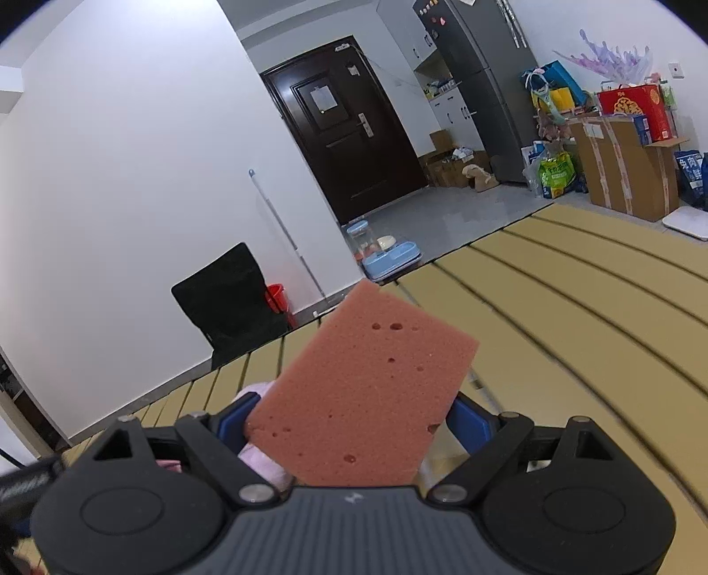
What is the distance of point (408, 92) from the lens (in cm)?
321.9

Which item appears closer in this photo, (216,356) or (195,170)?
(216,356)

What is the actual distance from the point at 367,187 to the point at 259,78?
2.548 meters

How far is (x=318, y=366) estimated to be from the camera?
5.04 inches

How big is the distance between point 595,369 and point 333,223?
1.510 metres

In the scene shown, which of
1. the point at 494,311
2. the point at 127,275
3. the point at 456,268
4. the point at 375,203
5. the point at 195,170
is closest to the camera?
the point at 494,311

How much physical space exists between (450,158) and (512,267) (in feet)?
10.988

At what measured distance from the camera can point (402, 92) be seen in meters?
3.214

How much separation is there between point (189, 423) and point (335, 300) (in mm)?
1620

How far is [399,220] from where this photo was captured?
2.940 metres

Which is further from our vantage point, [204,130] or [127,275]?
[127,275]

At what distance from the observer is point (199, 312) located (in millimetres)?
1164

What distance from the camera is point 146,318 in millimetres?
1623

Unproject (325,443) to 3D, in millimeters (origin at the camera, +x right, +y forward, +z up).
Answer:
(-11, 112, -45)

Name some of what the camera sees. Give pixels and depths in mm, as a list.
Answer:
- pinkish-orange sponge (363,389): 123 mm
- slatted table (575,310): 231 mm

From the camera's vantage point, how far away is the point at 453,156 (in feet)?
10.207

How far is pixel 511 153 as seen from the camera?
2.091m

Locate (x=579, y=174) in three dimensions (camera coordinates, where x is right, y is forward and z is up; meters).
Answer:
(1.485, 1.646, 0.964)
